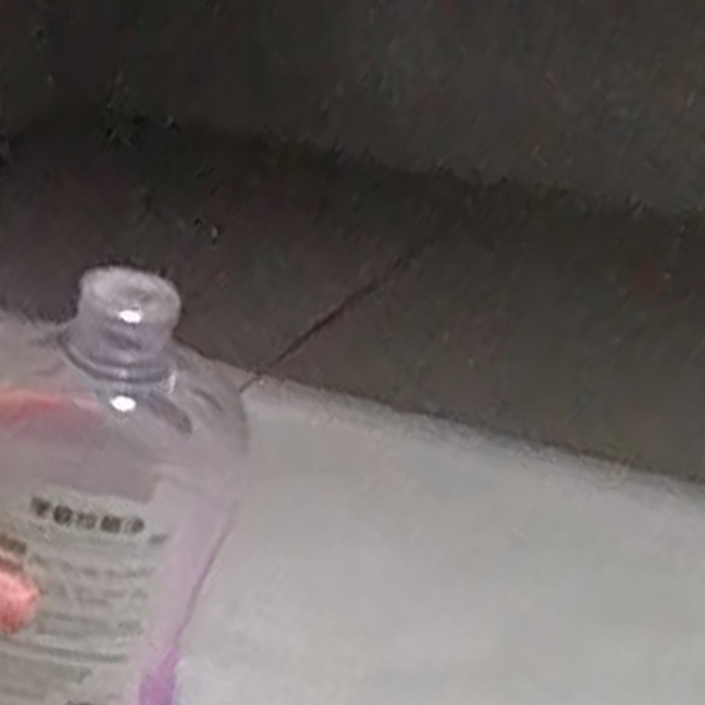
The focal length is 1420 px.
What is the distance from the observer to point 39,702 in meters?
0.416

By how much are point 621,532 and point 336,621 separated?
150 millimetres

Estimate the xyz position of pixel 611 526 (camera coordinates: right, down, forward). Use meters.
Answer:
(0.115, 0.078, 0.642)

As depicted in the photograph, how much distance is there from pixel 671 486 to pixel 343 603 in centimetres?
19.0

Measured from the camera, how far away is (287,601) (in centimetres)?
56.3

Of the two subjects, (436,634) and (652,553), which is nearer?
(436,634)

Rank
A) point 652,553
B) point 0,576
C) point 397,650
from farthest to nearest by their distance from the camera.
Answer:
point 652,553, point 397,650, point 0,576

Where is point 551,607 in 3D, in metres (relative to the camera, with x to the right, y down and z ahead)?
(0.083, 0.107, 0.601)

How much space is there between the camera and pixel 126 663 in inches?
16.63

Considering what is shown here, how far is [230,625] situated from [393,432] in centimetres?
17.9

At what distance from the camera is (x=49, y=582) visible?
397 mm

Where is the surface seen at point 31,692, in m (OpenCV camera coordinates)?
(-0.095, 0.101, 0.414)

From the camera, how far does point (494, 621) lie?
58.8cm

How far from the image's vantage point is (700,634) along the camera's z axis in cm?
58.6

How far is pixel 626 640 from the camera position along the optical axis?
58.4 centimetres

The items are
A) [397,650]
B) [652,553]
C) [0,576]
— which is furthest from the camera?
[652,553]

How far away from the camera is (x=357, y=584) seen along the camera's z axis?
1.922ft

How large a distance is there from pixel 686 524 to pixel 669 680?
102mm

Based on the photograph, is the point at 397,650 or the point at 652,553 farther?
the point at 652,553

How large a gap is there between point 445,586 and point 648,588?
0.087 metres

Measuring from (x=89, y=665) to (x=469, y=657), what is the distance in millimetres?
194

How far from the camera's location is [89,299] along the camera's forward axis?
380 millimetres

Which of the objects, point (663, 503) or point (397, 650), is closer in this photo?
point (397, 650)
